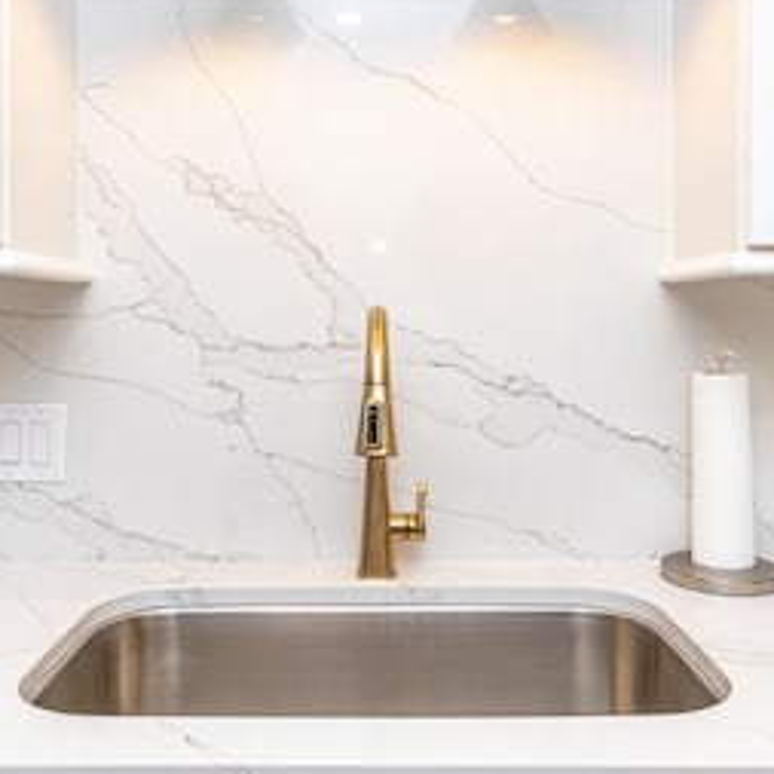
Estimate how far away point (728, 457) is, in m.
1.317
